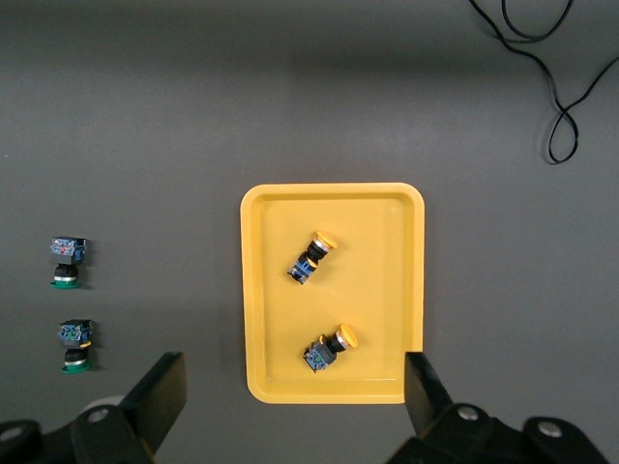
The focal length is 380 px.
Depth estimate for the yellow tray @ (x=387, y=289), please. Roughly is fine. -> around 58 cm
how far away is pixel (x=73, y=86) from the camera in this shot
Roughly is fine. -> around 57 cm
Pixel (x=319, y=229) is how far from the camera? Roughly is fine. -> around 57 cm
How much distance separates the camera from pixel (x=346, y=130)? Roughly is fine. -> around 56 cm
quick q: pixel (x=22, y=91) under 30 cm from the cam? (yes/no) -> no
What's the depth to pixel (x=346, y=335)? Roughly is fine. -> around 55 cm
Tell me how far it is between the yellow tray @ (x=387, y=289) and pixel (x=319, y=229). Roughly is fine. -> around 14 cm
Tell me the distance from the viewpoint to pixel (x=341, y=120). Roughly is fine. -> around 56 cm
